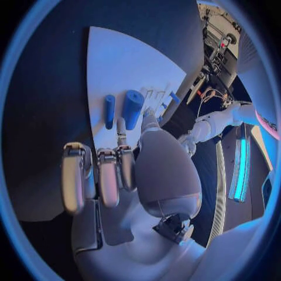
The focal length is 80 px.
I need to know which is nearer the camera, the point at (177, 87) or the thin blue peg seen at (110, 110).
Going with the thin blue peg seen at (110, 110).
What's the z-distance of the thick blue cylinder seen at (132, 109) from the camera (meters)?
0.12 m or so.
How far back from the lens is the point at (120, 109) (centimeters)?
Its depth is about 15 cm.
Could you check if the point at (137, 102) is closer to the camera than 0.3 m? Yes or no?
yes
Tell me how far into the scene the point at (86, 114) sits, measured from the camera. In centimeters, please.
Roughly 10 cm from the viewpoint.
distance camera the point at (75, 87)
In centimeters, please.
Estimated at 6 cm.
